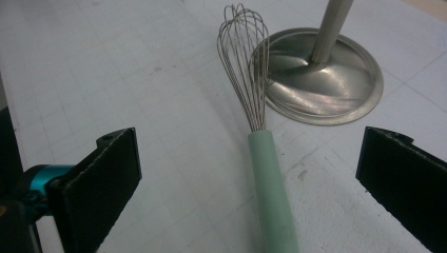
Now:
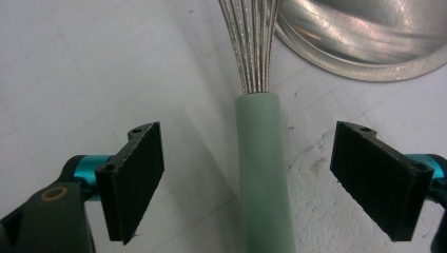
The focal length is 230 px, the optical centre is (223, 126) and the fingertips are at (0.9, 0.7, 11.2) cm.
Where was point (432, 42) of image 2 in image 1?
[357, 102]
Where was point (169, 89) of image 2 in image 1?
[206, 137]
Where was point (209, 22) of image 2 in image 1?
[228, 100]
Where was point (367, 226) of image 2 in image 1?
[340, 211]
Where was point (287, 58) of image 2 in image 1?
[275, 116]
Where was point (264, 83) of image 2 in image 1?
[263, 125]
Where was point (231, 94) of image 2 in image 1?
[244, 137]
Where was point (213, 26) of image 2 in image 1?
[230, 102]
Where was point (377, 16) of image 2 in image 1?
[325, 91]
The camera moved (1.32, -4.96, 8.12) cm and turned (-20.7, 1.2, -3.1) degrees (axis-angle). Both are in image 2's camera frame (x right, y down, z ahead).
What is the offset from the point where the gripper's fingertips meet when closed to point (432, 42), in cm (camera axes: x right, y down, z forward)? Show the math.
Match in image 1: (357, 102)
Lens distortion: small
With the camera's turn undone = (357, 102) rotated by (20.7, -1.2, 3.1) degrees = (368, 20)
Parallax in x = 368 − 432 = -64 px
Pixels from centre = 368 − 223 = 145 px
Depth = (focal length × move right − pixels from centre × move ahead) ÷ parallax = (230 × 1.32 − 145 × 8.12) ÷ (-64) = (303.6 − 1177.4) ÷ (-64) = -873.8 ÷ (-64) = 13.7 cm
Right of the camera ≈ 12.6 cm
Down from the camera ≈ -5.0 cm
From the fingertips = (right, down, depth) − fingertips = (12.6, -5.0, 13.7) − (0.9, 0.7, 11.2) = (11.7, -5.7, 2.5) cm
Between the fingers? no
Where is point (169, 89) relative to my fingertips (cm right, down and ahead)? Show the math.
Match in image 1: (206, 137)
Lens distortion: small
With the camera's turn undone = (206, 137) rotated by (20.7, -1.2, 3.1) degrees = (202, 50)
Parallax in y = 50 − 89 = -39 px
Pixels from centre = 50 − 126 = -76 px
Depth = (focal length × move down − pixels from centre × move ahead) ÷ parallax = (230 × (-4.96) − (-76) × 8.12) ÷ (-39) = (-1140.8 − (-617.12)) ÷ (-39) = -523.68 ÷ (-39) = 13.4 cm
Right of the camera = (x − centre x) × depth ÷ focal length = (169 − 223) × 13.4 ÷ 230 = -3.1 cm
Down from the camera = (y − centre y) × depth ÷ focal length = (89 − 126) × 13.4 ÷ 230 = -2.2 cm
From the fingertips = (right, down, depth) − fingertips = (-3.1, -2.2, 13.4) − (0.9, 0.7, 11.2) = (-4.0, -2.9, 2.2) cm
Between the fingers? no
